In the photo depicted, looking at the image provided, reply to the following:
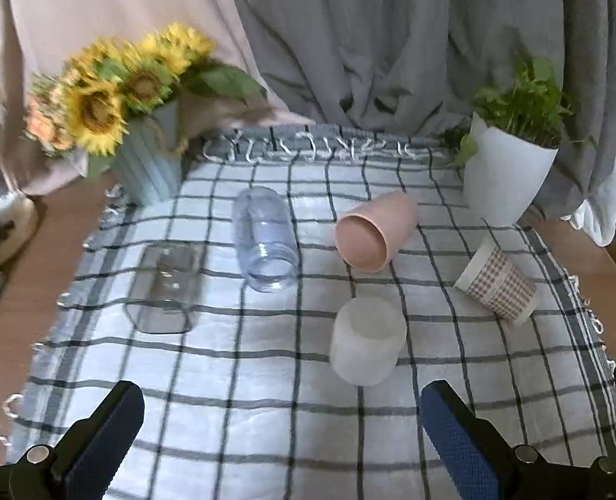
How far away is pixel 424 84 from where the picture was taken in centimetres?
47.2

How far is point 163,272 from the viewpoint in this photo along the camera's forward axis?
39.0 cm

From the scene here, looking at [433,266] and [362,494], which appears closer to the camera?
[362,494]

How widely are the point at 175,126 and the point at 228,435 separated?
1.350 ft

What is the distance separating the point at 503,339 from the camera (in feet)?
1.08

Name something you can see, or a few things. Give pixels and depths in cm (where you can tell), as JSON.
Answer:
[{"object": "checked paper cup", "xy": [496, 280], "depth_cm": 32.4}, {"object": "clear tumbler", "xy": [264, 239]}, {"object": "square glass", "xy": [168, 292]}, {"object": "frosted white cup", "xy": [368, 340], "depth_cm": 26.0}, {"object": "pink cup", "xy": [377, 232]}]

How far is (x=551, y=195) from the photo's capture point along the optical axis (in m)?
0.48

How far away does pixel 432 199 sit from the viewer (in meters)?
0.51

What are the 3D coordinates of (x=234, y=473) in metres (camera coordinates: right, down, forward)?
(-0.059, 0.185, 0.230)

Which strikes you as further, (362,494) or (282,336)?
(282,336)

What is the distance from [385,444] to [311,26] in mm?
541

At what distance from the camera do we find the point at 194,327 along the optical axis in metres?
0.34

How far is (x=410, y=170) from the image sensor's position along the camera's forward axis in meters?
0.58

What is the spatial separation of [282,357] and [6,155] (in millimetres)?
692

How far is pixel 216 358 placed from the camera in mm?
311

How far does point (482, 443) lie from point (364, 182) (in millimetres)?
501

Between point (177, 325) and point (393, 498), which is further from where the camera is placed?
point (177, 325)

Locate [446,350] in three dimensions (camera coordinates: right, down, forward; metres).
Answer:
(0.147, 0.101, 0.321)
